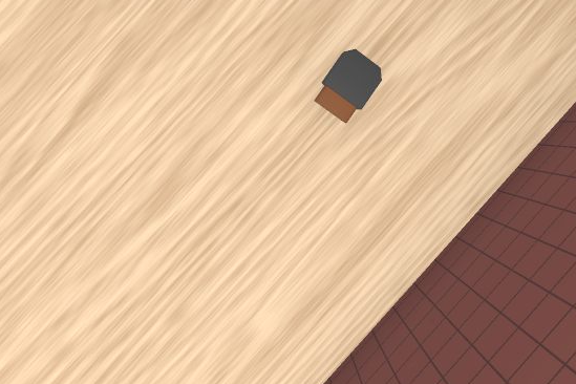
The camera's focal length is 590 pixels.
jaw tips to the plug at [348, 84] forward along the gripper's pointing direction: 291 mm
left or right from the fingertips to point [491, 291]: Right
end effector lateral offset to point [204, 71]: Left: 95 mm
